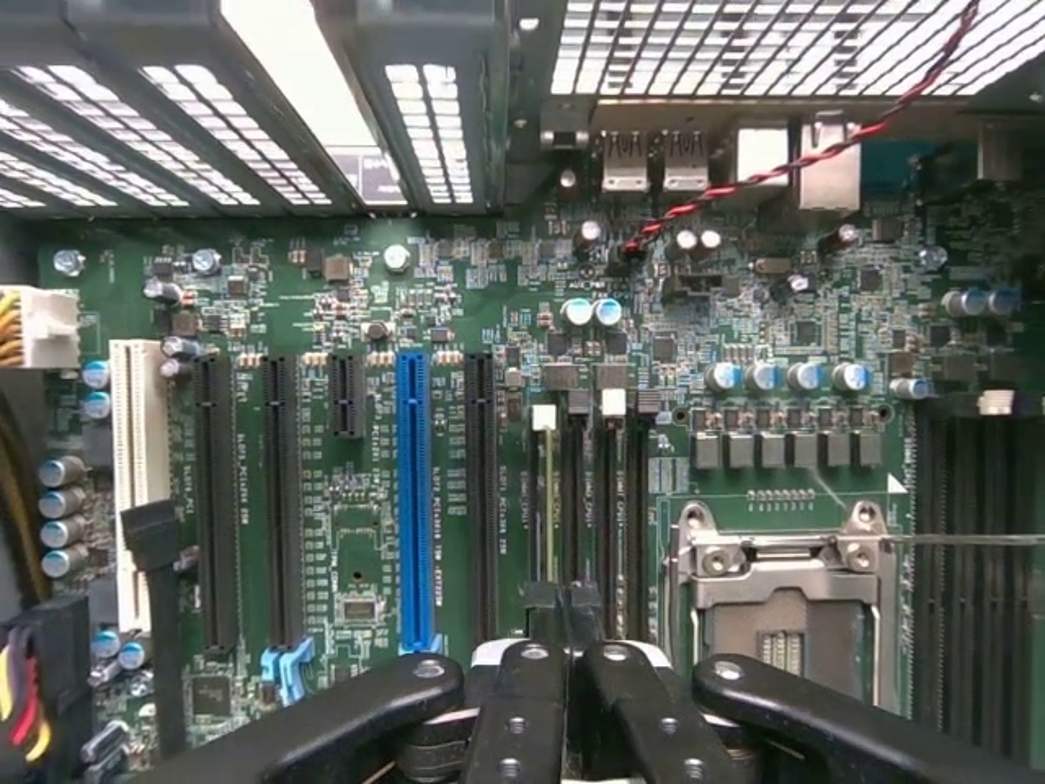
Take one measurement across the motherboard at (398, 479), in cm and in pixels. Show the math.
True size ≈ 27.5 cm
Endpoints: (42, 498), (916, 452)
Size in the image = sqrt((916 - 42)^2 + (498 - 452)^2) = 875 px
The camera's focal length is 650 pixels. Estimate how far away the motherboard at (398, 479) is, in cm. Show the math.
Depth = focal length * true size / size in the image = 650 * 27.5 / 875 = 20.4 cm
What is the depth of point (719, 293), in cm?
20.5
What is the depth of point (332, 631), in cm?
20.5
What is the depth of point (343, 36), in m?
0.10
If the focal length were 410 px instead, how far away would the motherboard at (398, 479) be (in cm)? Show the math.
Depth = focal length * true size / size in the image = 410 * 27.5 / 875 = 12.9 cm
